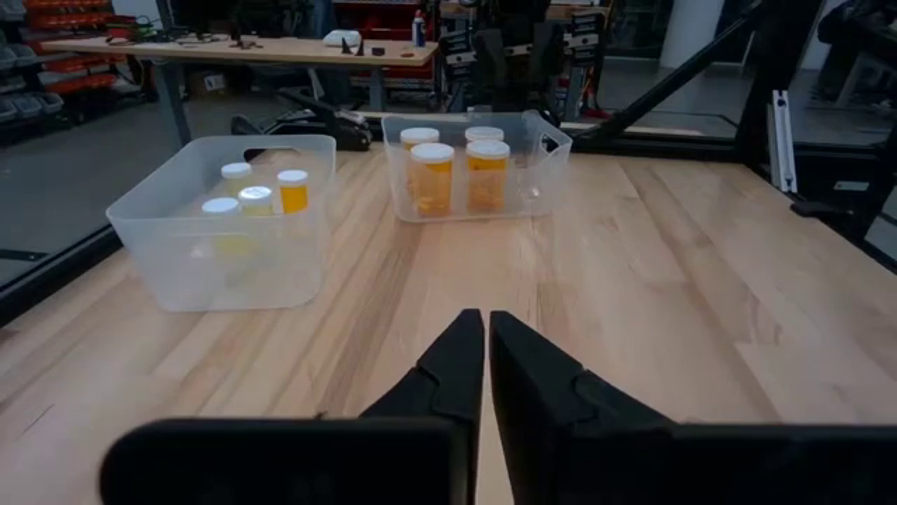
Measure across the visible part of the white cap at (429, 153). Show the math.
Real size ≈ 4.4 cm
Endpoints: (411, 153), (453, 153)
Apparent size = 453 − 411 = 42 px
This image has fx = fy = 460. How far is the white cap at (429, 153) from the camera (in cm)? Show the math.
Distance from the camera = focal length × real size / apparent size = 460 × 4.4 / 42 = 48.2 cm
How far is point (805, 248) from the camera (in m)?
0.48
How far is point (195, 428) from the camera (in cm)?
3.3
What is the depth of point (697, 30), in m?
4.74
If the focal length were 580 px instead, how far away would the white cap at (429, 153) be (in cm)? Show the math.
Distance from the camera = focal length × real size / apparent size = 580 × 4.4 / 42 = 60.8 cm
